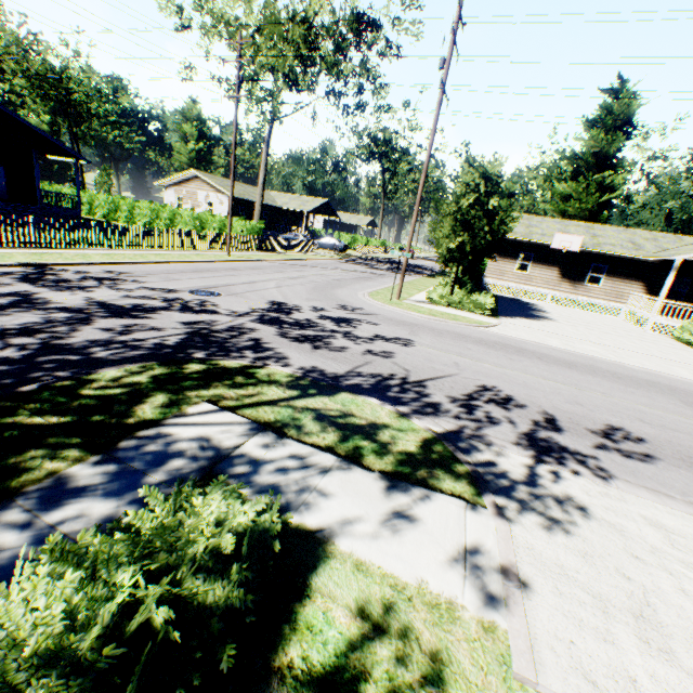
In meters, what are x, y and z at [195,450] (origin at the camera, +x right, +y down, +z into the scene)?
(-1.84, 1.27, 4.23)

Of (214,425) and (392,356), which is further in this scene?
(392,356)

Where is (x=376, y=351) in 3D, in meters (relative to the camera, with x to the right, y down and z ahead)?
(0.80, 0.13, 9.32)

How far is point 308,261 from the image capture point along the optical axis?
93.8 ft

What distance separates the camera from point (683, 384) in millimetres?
11164

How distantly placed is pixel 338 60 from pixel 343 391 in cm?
3010

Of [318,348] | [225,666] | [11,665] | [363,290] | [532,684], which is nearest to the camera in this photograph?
[11,665]

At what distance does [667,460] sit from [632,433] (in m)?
0.89

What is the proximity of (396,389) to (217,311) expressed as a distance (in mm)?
6183

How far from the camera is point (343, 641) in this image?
263cm

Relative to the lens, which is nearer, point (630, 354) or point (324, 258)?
point (630, 354)

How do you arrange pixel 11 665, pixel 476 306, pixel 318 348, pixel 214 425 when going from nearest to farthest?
pixel 11 665 → pixel 214 425 → pixel 318 348 → pixel 476 306

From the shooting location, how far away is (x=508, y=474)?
491cm

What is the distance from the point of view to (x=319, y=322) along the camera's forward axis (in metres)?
11.1

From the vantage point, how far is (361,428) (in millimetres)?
5340

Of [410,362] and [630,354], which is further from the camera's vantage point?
[630,354]

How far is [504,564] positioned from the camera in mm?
3410

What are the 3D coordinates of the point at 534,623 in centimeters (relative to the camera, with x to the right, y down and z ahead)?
(162, 238, 298)

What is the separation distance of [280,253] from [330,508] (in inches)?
1116

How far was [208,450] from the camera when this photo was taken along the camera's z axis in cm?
427

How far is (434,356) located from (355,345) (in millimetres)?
2251

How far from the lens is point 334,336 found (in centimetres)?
996

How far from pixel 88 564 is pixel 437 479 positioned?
3.65 m
